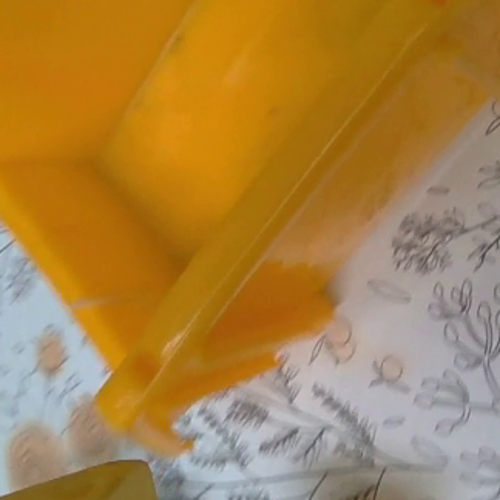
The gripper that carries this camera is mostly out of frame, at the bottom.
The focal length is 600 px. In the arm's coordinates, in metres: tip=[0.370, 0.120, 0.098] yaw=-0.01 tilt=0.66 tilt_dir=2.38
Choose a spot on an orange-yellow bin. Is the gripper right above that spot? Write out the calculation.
Orange-yellow bin: pixel (187, 82)
Going straight down, the gripper lands at: (489, 382)
Offset right in the image ~ -0.100 m
Offset up in the image ~ 0.095 m
Image right, in the arm's axes = (cos(yaw), sin(yaw)) = (cos(-0.01), sin(-0.01)) = (1.000, -0.010)
Image up, in the arm's axes = (-sin(yaw), cos(yaw)) = (0.010, 1.000)
Move = offset right * image right + offset up * image up = -0.100 * (1.000, -0.010) + 0.095 * (0.010, 1.000) = (-0.099, 0.096) m
Goal = tip + move = (0.370, 0.120) + (-0.099, 0.096) = (0.271, 0.216) m
Length of the move = sqrt((-0.099)**2 + 0.096**2) = 0.138 m
Lined up (within 0.02 m)? 0.138 >= 0.02, so no
